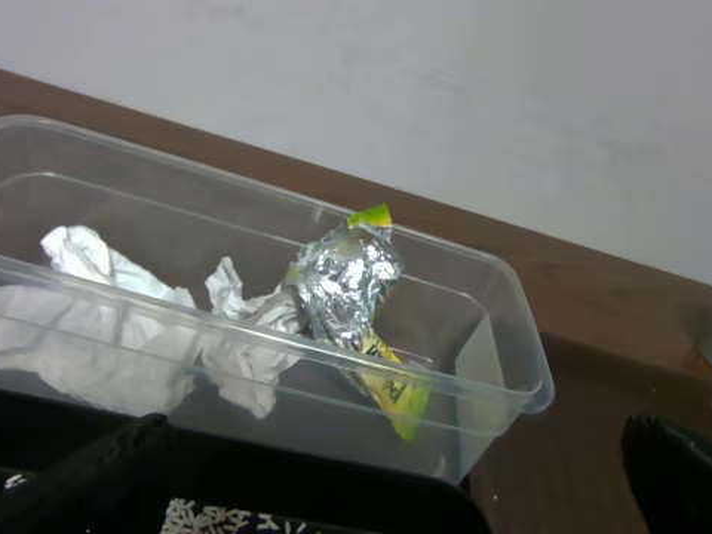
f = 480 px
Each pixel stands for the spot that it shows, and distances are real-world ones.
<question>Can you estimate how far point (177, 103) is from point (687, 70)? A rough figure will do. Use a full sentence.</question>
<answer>As the crow flies, point (687, 70) to point (177, 103) is 60 cm.</answer>
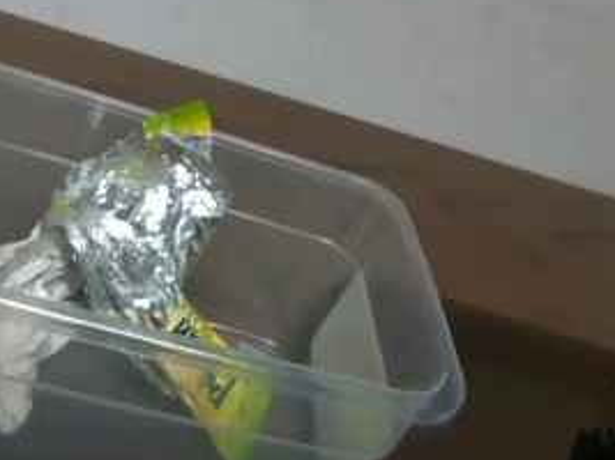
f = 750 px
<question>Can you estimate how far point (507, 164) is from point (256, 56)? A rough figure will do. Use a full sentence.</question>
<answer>As the crow flies, point (256, 56) to point (507, 164) is 25 cm.</answer>
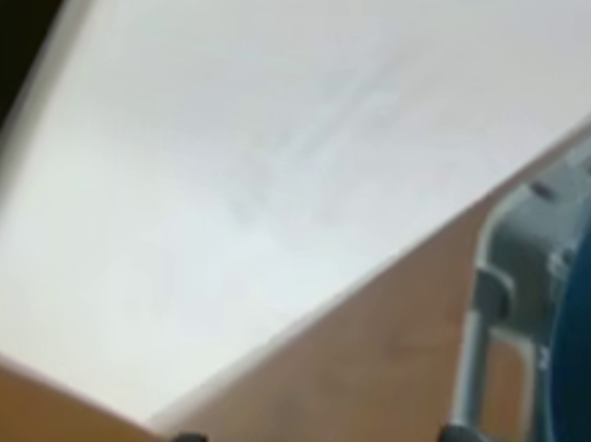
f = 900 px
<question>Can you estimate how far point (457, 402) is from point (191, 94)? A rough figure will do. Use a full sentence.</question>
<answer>As the crow flies, point (191, 94) to point (457, 402) is 41 cm.</answer>
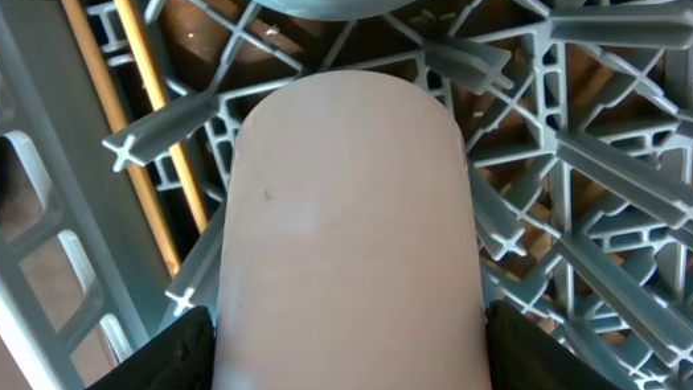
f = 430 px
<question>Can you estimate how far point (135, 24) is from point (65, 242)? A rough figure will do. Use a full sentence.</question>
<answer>As the crow flies, point (65, 242) to point (135, 24) is 9 cm.</answer>
